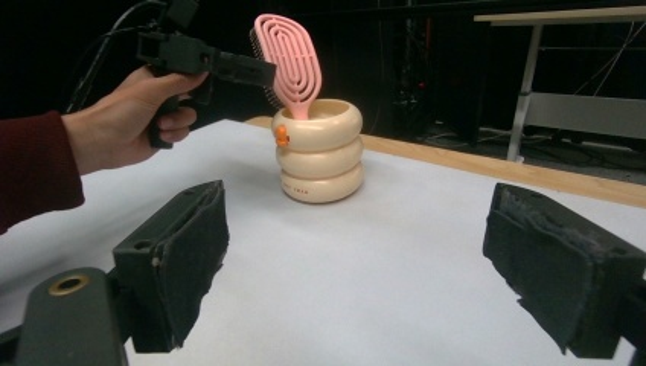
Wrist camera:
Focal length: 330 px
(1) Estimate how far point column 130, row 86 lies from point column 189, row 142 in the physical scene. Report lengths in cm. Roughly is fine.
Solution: about 30 centimetres
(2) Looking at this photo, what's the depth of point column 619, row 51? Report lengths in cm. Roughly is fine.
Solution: about 137 centimetres
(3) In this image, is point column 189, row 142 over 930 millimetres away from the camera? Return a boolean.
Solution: false
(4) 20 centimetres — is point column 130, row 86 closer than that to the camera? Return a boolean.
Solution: false
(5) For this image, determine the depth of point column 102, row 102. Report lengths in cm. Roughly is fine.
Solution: about 29 centimetres
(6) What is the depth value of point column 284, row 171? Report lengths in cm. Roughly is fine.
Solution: about 39 centimetres
